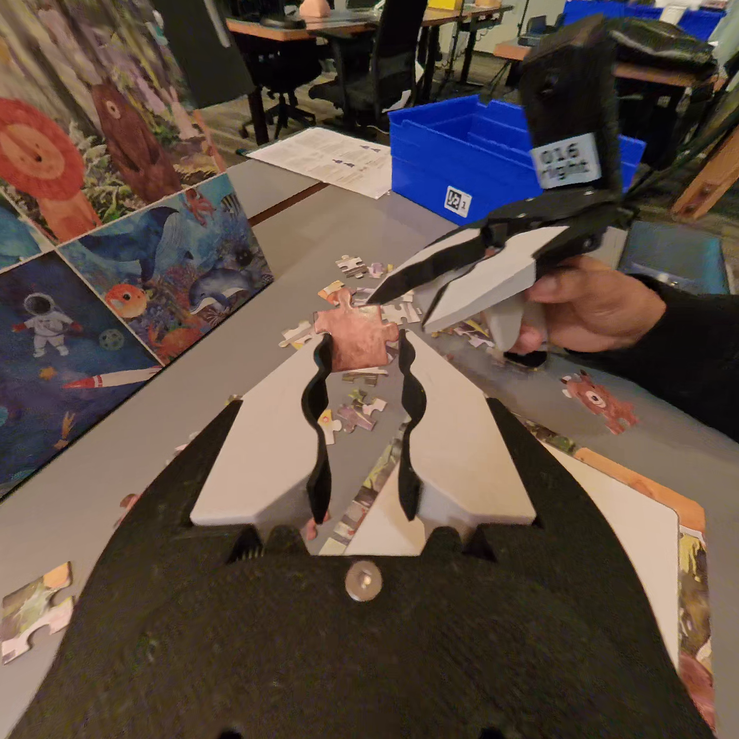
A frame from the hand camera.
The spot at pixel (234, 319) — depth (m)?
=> 0.319 m.
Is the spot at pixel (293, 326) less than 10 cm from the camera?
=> No.
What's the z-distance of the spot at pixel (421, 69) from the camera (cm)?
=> 237.6 cm.
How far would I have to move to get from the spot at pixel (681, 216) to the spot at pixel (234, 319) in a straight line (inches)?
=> 118.9 in.
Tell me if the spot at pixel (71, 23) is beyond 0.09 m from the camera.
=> Yes.
